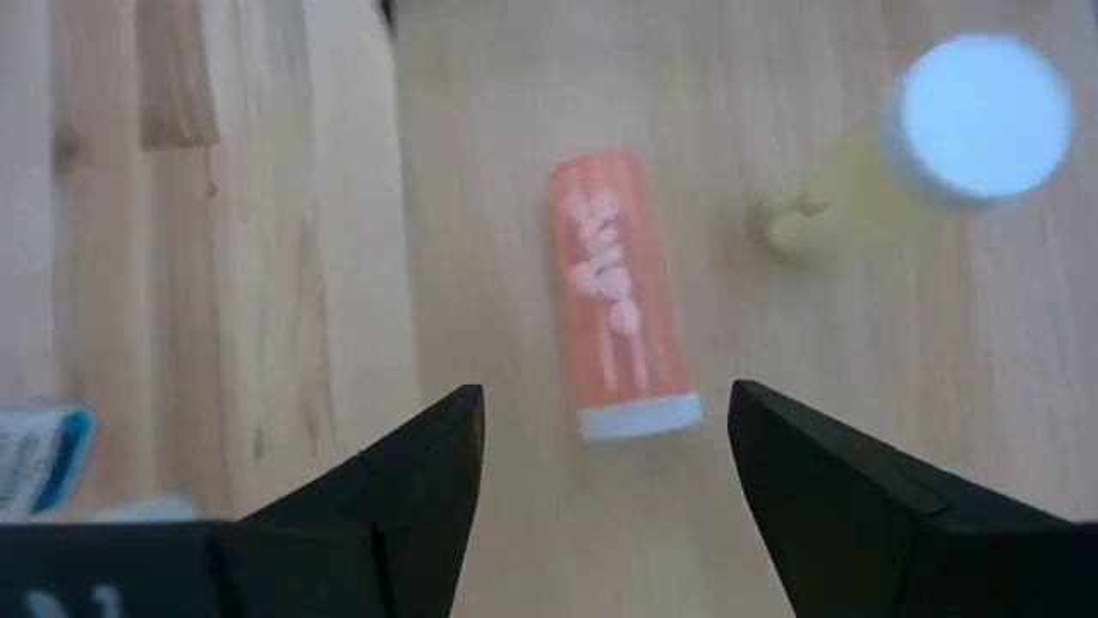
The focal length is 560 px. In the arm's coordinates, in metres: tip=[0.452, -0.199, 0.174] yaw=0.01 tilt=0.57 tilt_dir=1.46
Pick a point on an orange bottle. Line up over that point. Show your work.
Orange bottle: pixel (620, 318)
Where the gripper would land: (594, 411)
Offset right in the image ≈ 0.006 m
Offset up in the image ≈ 0.023 m
Image right, in the arm's axes = (cos(yaw), sin(yaw)) = (cos(0.01), sin(0.01)) = (1.000, 0.010)
Image up, in the arm's axes = (-sin(yaw), cos(yaw)) = (-0.010, 1.000)
Move = offset right × image right + offset up × image up = 0.006 × (1.000, 0.010) + 0.023 × (-0.010, 1.000) = (0.006, 0.023) m
Goal = tip + move = (0.452, -0.199) + (0.006, 0.023) = (0.458, -0.176) m
Length of the move = √(0.006² + 0.023²) = 0.024 m
Lined up before moving (within 0.02 m)? 0.024 ≥ 0.02, so no
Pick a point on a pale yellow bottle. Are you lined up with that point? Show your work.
Pale yellow bottle: pixel (935, 146)
Where the gripper would land: (594, 411)
Offset right in the image ≈ 0.044 m
Offset up in the image ≈ 0.038 m
Image right, in the arm's axes = (cos(yaw), sin(yaw)) = (cos(0.01), sin(0.01)) = (1.000, 0.010)
Image up, in the arm's axes = (-sin(yaw), cos(yaw)) = (-0.010, 1.000)
Move = offset right × image right + offset up × image up = 0.044 × (1.000, 0.010) + 0.038 × (-0.010, 1.000) = (0.044, 0.038) m
Goal = tip + move = (0.452, -0.199) + (0.044, 0.038) = (0.496, -0.161) m
Length of the move = √(0.044² + 0.038²) = 0.058 m
Lined up (within 0.02 m)? 0.058 ≥ 0.02, so no
